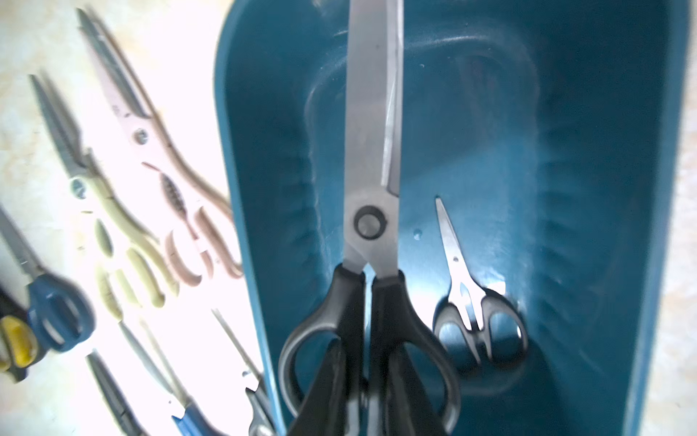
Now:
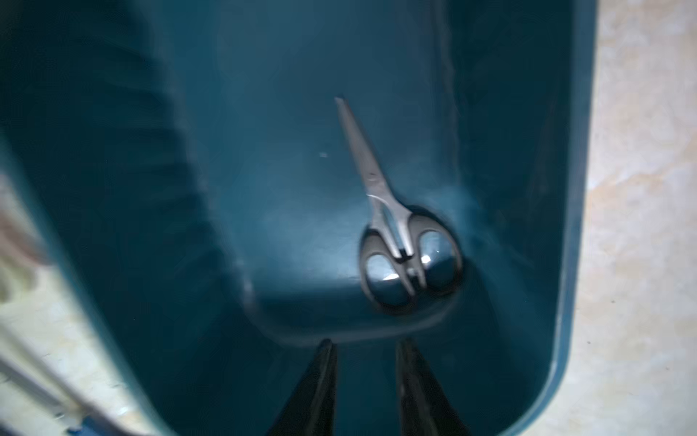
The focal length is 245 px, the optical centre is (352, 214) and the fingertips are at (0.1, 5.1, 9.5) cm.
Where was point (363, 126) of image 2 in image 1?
[453, 221]
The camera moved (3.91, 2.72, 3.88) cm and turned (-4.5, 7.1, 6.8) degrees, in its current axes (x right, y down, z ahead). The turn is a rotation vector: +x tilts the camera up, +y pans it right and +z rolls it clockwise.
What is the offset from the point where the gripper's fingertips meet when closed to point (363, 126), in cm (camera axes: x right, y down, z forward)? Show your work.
In image 1: (453, 221)
Lens distortion: small, but non-square pixels can throw off triangulation
Depth by eye ≈ 12.5 cm
Right of the camera ≈ 0.5 cm
Down from the camera ≈ -4.2 cm
Offset = (right, down, depth) - fingertips = (0.5, -4.2, 12.5) - (0.1, 5.1, 9.5) = (0.4, -9.3, 3.0) cm
Between the fingers? no
